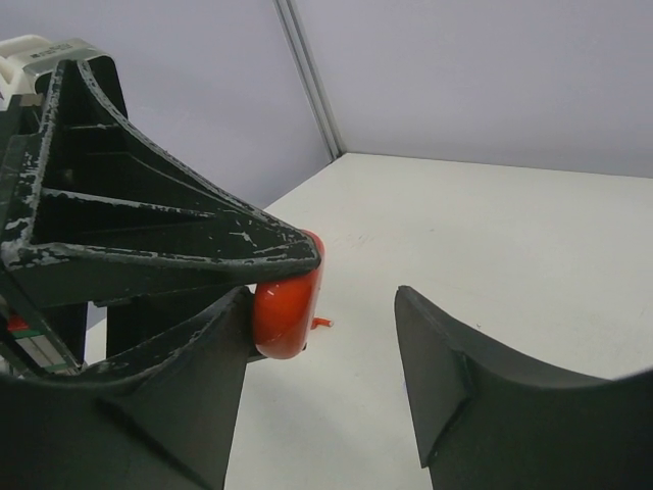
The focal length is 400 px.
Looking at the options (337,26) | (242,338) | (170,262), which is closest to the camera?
(170,262)

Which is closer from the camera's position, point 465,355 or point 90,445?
point 90,445

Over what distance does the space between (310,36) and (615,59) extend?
0.516 m

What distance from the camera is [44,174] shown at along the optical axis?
10.7 cm

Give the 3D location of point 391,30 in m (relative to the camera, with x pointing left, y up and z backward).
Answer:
(-0.099, 0.340, -0.616)

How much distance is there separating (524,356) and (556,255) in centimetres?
37.4

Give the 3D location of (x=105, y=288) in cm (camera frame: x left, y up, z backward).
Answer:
(5.9, -1.1, -10.5)

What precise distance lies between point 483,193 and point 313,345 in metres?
0.317

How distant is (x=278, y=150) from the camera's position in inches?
32.99

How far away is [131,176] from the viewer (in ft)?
0.436

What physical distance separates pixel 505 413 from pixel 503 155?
612 mm

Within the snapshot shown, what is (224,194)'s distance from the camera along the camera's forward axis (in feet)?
0.442

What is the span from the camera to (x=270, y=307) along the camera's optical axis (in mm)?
124

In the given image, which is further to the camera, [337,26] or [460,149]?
[337,26]

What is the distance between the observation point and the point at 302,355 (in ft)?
1.344

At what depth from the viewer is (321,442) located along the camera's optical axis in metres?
0.324

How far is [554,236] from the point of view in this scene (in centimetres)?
42.8
